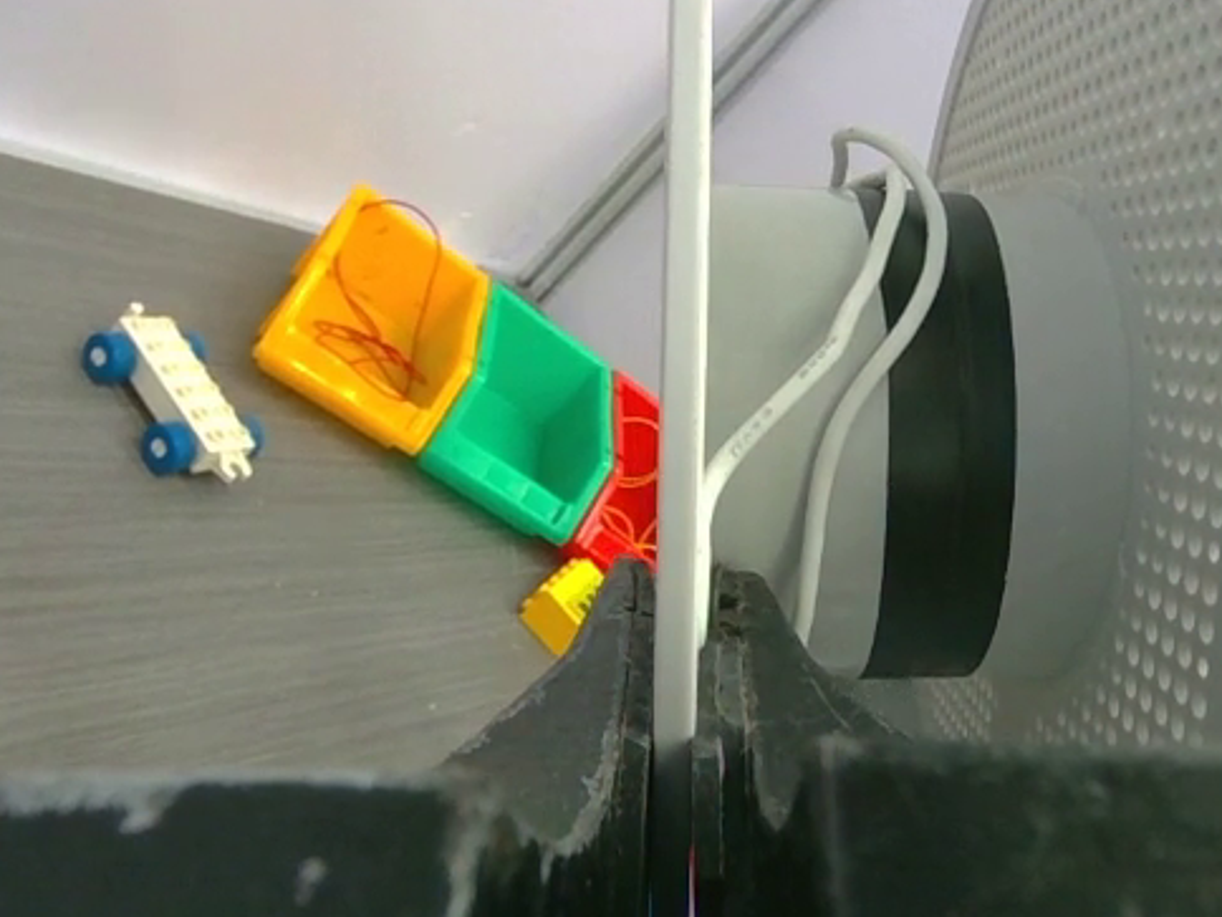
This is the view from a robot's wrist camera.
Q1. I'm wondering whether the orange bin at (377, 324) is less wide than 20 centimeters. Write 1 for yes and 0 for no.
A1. 1

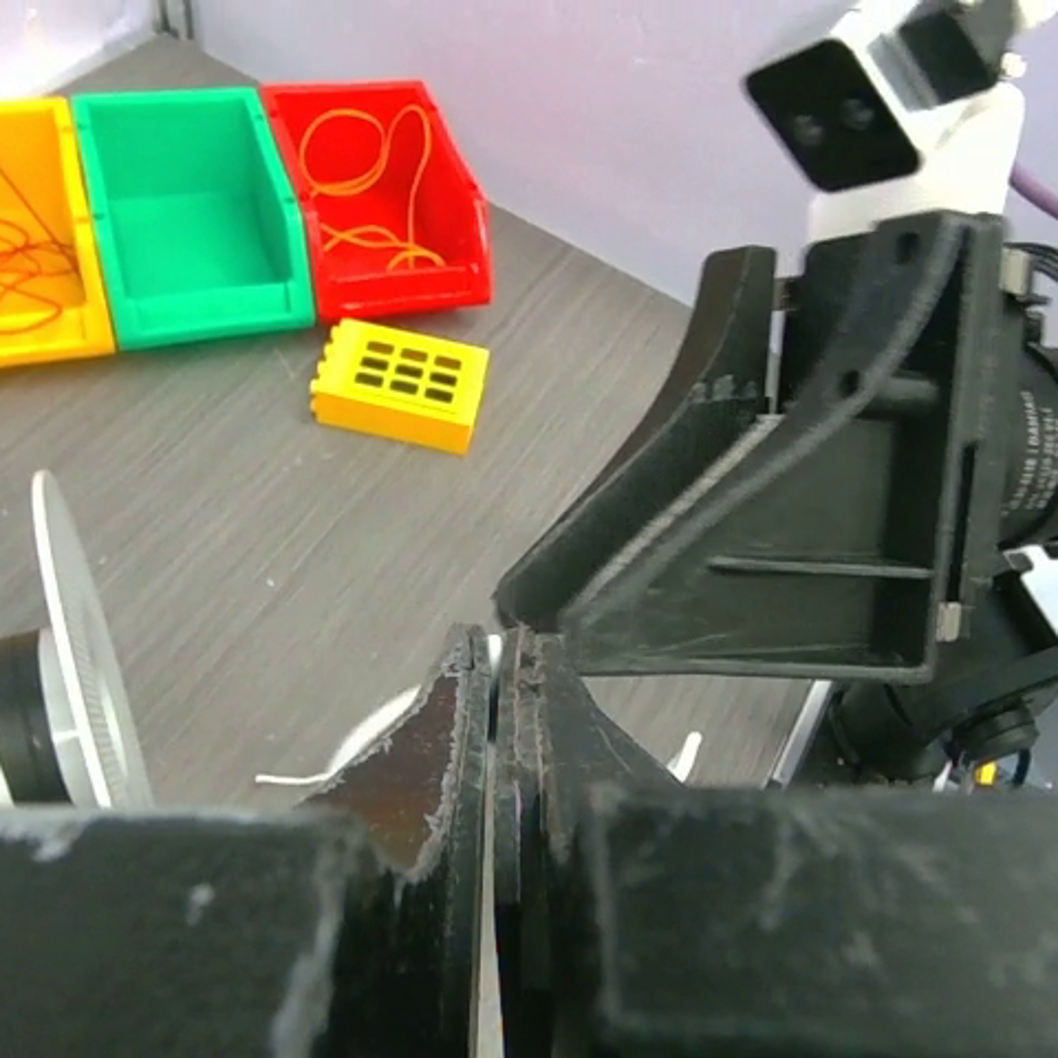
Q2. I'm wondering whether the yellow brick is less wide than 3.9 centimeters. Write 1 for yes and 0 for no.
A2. 0

